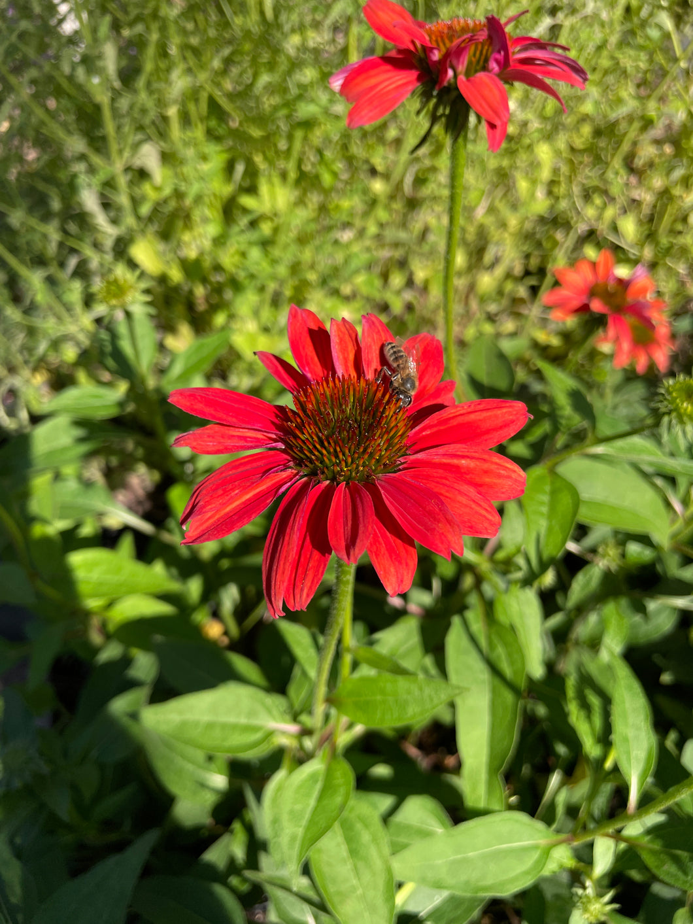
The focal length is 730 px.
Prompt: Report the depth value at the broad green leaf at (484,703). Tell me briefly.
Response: 23.3 cm.

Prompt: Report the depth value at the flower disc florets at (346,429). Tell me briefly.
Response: 17.9 cm.

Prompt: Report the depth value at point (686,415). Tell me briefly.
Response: 20.1 cm.

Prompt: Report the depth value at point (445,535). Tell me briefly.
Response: 15.2 cm.

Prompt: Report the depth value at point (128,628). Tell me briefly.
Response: 27.0 cm.

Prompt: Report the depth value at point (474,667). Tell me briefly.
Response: 23.9 cm.

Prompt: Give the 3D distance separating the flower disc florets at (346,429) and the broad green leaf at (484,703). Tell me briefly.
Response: About 11.0 cm apart.

